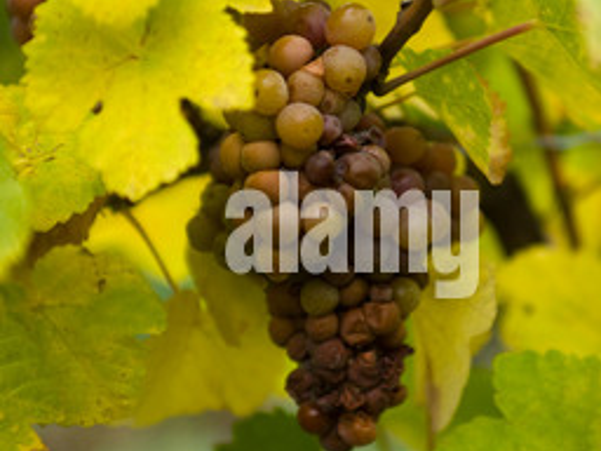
What's the distance from my viewpoint to the yellow leaf at pixel (449, 346) in centimeters? Reply in plain English.
Answer:
The distance from the camera to the yellow leaf at pixel (449, 346) is 52.8cm.
how far is the grape at pixel (348, 165) from the yellow leaf at pixel (449, 346) in real life
Give it in centimeters. Reply in plain English.
Answer:
The yellow leaf at pixel (449, 346) and the grape at pixel (348, 165) sit about 8.5cm from each other.
Which is nearer in depth, point (555, 377) or point (88, 90)? Reply in plain English.
Answer:
From the camera's viewpoint, the closer of point (555, 377) and point (88, 90) is point (88, 90).
How much distance separates the camera from the grape at pixel (348, 165) in centimeters? Reply in plain English.
Answer:
The grape at pixel (348, 165) lies at roughly 46.2cm from the camera.
